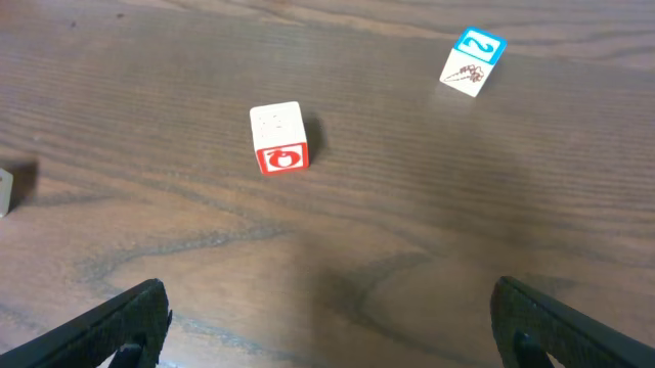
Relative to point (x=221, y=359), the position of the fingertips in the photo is higher.
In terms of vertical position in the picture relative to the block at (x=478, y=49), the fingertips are further down.
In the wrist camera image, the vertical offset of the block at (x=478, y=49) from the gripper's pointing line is 6.1 cm up.
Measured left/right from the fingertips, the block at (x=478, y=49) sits 10.3 cm right.
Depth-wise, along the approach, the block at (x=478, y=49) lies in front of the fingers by 16.8 cm.
